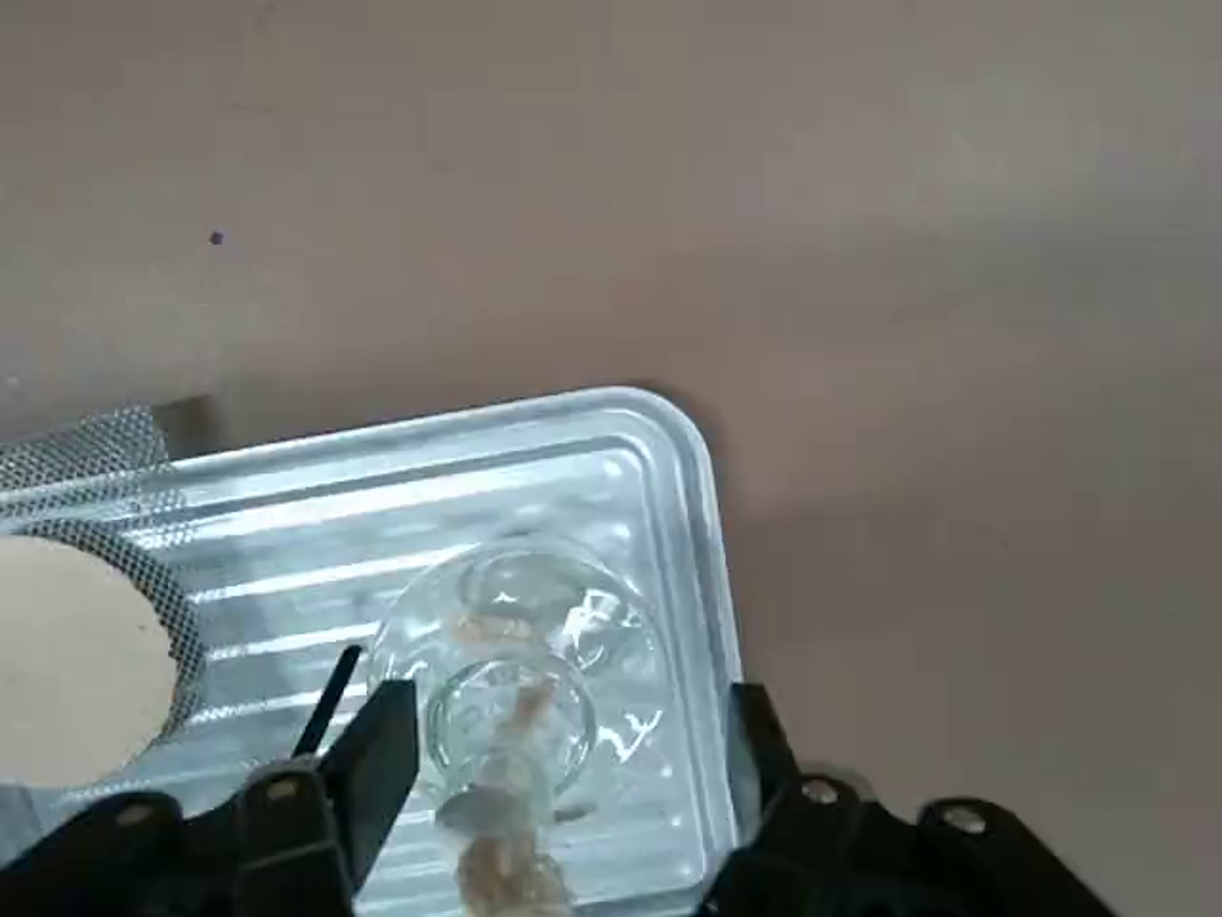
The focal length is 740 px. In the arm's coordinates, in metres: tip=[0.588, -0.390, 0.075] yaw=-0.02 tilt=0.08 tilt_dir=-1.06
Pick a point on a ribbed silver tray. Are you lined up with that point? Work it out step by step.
Ribbed silver tray: pixel (312, 530)
Spot straight below the gripper: (581, 586)
Gap right in the picture ≈ -0.082 m
Gap up in the picture ≈ 0.018 m
Picture right, in the arm's axes = (cos(yaw), sin(yaw)) = (cos(-0.02), sin(-0.02)) = (1.000, -0.020)
Picture up, in the arm's axes = (-sin(yaw), cos(yaw)) = (0.020, 1.000)
Move = gap right * picture right + gap up * picture up = -0.082 * (1.000, -0.020) + 0.018 * (0.020, 1.000) = (-0.082, 0.020) m
Target = tip + move = (0.588, -0.390) + (-0.082, 0.020) = (0.506, -0.370) m
Distance to move = sqrt((-0.082)^2 + 0.020^2) = 0.084 m
Lined up (within 0.02 m)? 0.084 >= 0.02, so no
